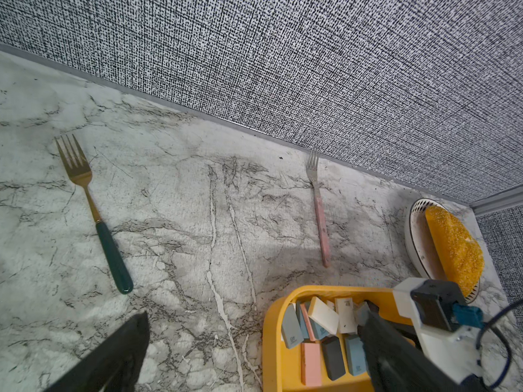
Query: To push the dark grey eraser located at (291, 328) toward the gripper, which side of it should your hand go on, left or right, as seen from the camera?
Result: Right
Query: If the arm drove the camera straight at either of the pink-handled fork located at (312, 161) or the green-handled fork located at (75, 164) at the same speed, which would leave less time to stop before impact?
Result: The green-handled fork
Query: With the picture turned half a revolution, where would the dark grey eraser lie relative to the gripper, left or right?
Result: Left
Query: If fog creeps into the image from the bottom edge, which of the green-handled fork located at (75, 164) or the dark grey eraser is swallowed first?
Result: The dark grey eraser
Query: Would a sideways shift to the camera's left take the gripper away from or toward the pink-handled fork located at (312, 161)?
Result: Away from
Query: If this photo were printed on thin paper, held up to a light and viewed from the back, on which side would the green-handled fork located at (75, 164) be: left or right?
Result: Right
